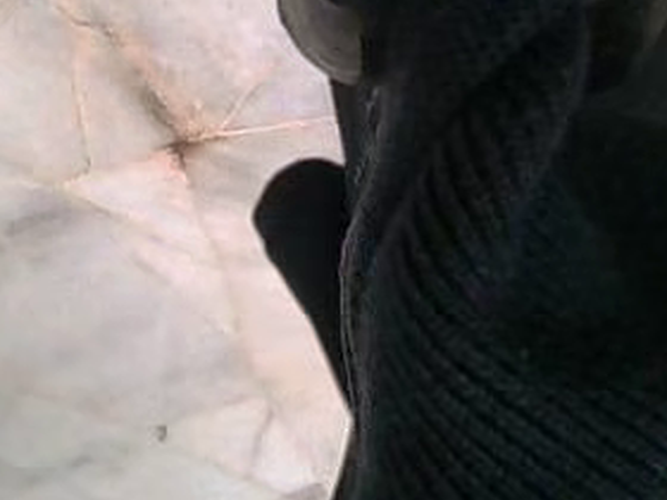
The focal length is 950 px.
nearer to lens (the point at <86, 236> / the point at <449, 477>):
the point at <449, 477>
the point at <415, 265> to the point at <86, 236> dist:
105cm
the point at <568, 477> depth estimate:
6cm
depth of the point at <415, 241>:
7cm
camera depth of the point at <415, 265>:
7cm
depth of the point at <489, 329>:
7cm
